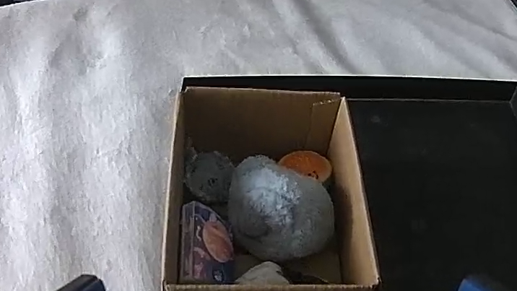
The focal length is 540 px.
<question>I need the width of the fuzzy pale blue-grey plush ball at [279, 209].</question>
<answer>0.082 m</answer>
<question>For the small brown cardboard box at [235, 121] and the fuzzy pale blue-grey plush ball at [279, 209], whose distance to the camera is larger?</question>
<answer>The small brown cardboard box</answer>
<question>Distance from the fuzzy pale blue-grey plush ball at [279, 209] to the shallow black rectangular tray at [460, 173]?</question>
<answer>0.226 m</answer>
